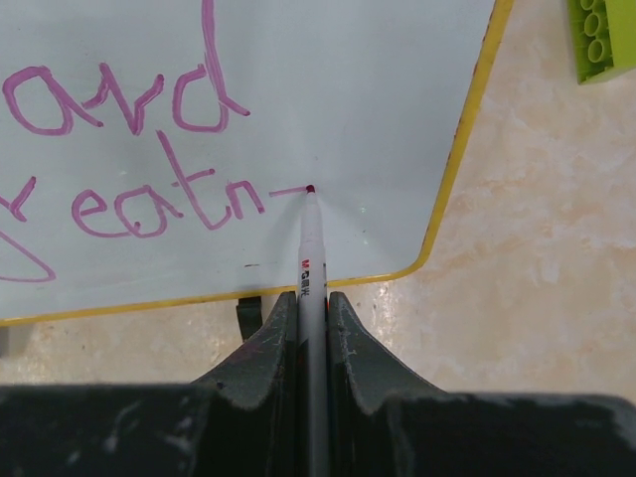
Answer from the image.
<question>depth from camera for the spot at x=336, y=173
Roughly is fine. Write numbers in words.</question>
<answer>seventeen centimetres</answer>
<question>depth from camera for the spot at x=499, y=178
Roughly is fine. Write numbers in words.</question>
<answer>twenty-seven centimetres</answer>
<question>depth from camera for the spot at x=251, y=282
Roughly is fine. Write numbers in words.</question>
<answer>twenty-three centimetres</answer>
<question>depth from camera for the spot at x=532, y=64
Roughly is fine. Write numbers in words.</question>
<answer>twenty-seven centimetres</answer>
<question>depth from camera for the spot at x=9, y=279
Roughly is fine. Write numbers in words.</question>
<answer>twenty centimetres</answer>
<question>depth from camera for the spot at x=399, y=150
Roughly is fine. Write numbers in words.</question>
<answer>seventeen centimetres</answer>
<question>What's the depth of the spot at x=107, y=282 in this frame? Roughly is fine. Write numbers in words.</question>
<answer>twenty-one centimetres</answer>
